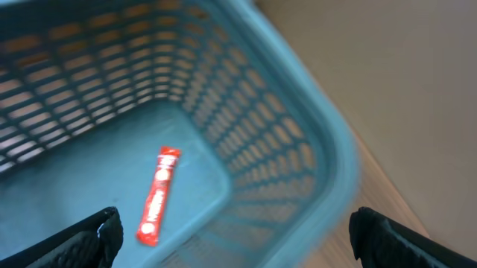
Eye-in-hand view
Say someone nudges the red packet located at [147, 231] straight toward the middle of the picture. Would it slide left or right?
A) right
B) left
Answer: A)
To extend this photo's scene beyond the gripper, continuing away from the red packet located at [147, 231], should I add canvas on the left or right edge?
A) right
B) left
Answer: A)
